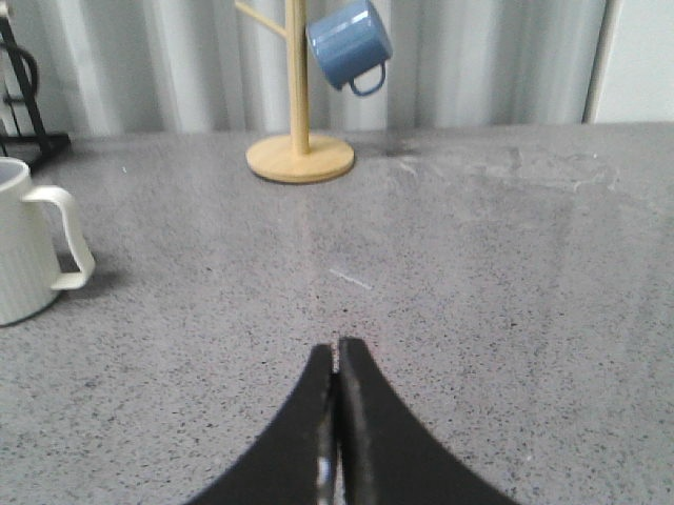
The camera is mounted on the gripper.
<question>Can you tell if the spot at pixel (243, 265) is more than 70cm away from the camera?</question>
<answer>No</answer>
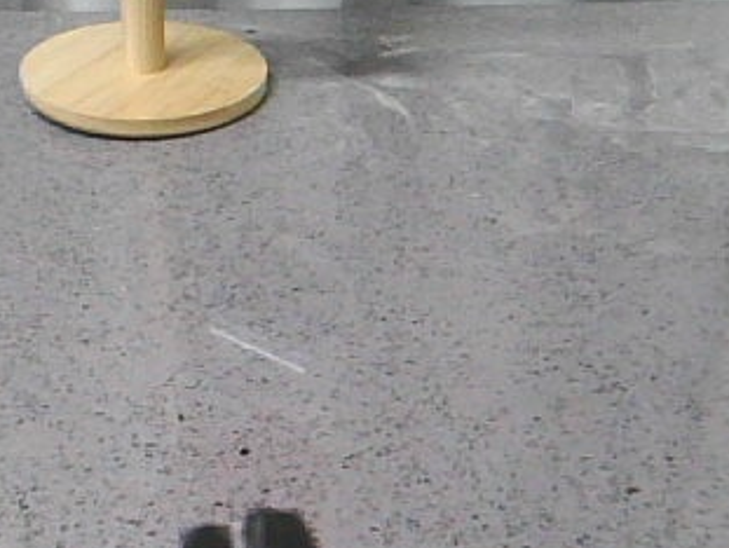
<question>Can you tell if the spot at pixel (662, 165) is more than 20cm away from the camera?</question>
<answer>Yes</answer>
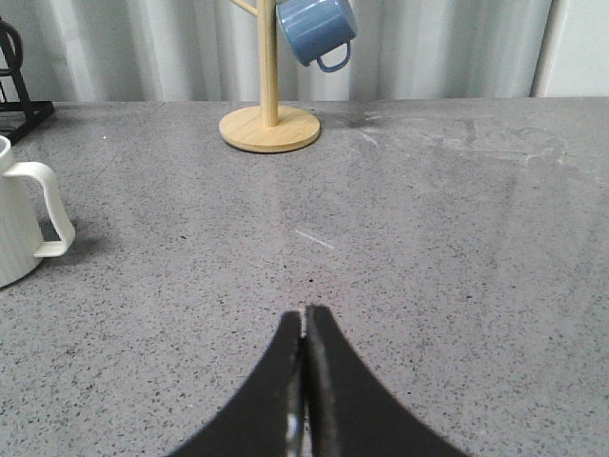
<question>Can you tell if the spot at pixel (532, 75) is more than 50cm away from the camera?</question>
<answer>Yes</answer>
